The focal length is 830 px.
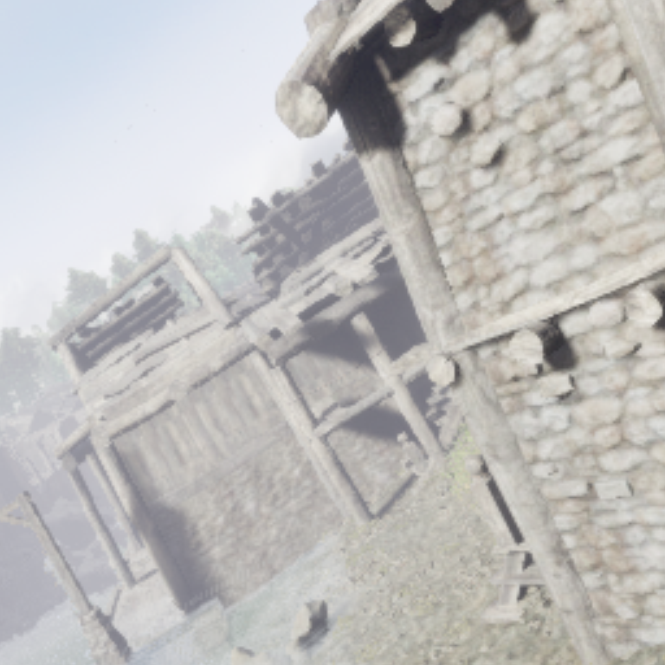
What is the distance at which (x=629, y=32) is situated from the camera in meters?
6.72

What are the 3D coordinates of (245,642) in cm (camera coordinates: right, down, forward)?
(-199, 711, 1820)

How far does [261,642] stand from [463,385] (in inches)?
434

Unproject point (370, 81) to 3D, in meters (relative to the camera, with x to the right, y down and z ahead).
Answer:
(0.25, -2.24, 8.31)

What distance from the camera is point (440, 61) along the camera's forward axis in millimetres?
7862

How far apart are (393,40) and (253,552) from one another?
17290 mm

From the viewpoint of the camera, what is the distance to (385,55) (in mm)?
8183

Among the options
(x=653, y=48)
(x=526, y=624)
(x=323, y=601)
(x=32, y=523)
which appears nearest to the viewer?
(x=653, y=48)

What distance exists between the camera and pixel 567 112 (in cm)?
731

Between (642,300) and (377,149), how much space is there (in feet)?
9.02

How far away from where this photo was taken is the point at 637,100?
694 cm

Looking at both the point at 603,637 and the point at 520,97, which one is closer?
the point at 520,97

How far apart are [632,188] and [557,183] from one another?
60cm

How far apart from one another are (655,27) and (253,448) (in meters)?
17.3

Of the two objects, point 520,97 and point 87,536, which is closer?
point 520,97

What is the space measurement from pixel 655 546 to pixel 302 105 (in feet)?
16.6

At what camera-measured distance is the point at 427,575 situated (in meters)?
14.9

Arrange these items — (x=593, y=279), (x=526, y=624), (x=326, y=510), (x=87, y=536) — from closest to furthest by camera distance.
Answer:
(x=593, y=279), (x=526, y=624), (x=326, y=510), (x=87, y=536)

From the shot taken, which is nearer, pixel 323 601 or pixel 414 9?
pixel 414 9

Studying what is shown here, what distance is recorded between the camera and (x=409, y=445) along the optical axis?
20.9 metres

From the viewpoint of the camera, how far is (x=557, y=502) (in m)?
8.49

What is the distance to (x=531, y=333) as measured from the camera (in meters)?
7.70

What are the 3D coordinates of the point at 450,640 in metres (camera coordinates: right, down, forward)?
(1.59, 4.36, 11.74)
